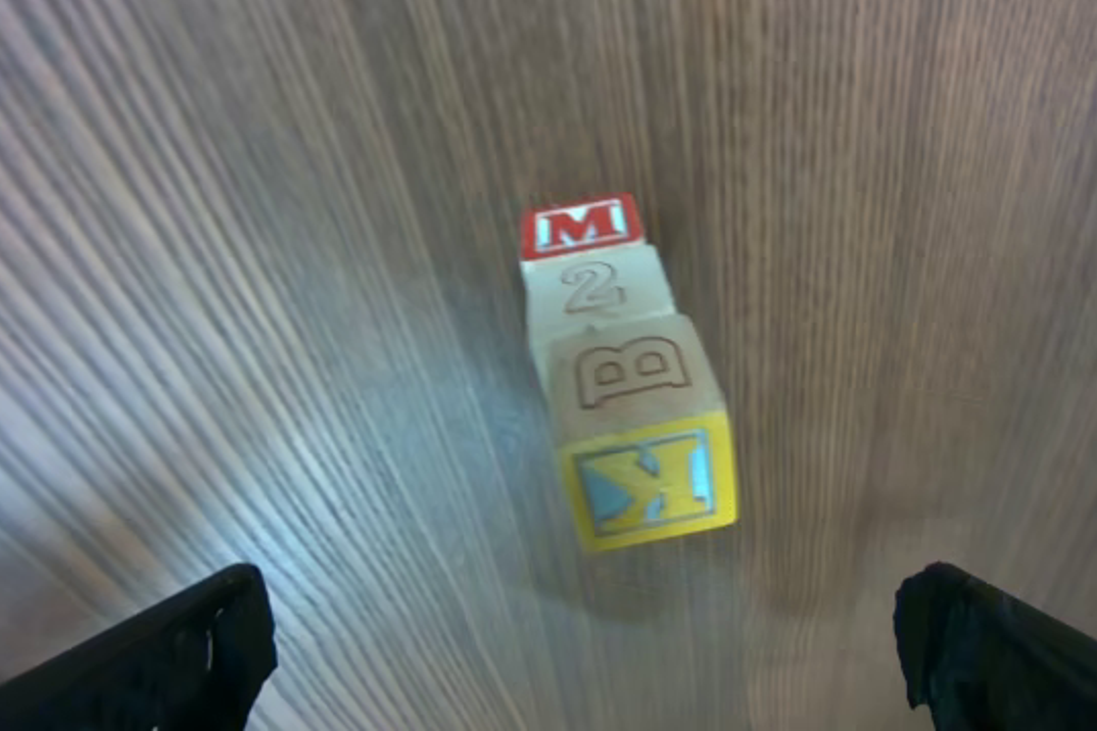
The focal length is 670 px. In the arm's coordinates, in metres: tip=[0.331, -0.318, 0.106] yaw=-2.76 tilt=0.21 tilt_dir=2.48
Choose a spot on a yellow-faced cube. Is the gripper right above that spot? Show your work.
Yellow-faced cube: pixel (638, 405)
Where the gripper would land: (578, 478)
Offset right in the image ≈ 0.011 m
Offset up in the image ≈ 0.009 m
Image right, in the arm's axes = (cos(yaw), sin(yaw)) = (cos(-2.76), sin(-2.76)) = (-0.928, -0.372)
Image up, in the arm's axes = (-sin(yaw), cos(yaw)) = (0.372, -0.928)
Move = offset right × image right + offset up × image up = 0.011 × (-0.928, -0.372) + 0.009 × (0.372, -0.928) = (-0.007, -0.012) m
Target = tip + move = (0.331, -0.318) + (-0.007, -0.012) = (0.324, -0.330) m
Length of the move = √((-0.007)² + (-0.012)²) = 0.014 m
Lined up (within 0.02 m)? 0.014 < 0.02, so yes
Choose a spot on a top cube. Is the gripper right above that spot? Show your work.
Top cube: pixel (597, 223)
Where the gripper would land: (578, 478)
Offset right in the image ≈ 0.011 m
Offset up in the image ≈ 0.012 m
Image right, in the arm's axes = (cos(yaw), sin(yaw)) = (cos(-2.76), sin(-2.76)) = (-0.928, -0.372)
Image up, in the arm's axes = (-sin(yaw), cos(yaw)) = (0.372, -0.928)
Move = offset right × image right + offset up × image up = 0.011 × (-0.928, -0.372) + 0.012 × (0.372, -0.928) = (-0.006, -0.015) m
Target = tip + move = (0.331, -0.318) + (-0.006, -0.015) = (0.325, -0.333) m
Length of the move = √((-0.006)² + (-0.015)²) = 0.016 m
Lined up (within 0.02 m)? 0.016 < 0.02, so yes
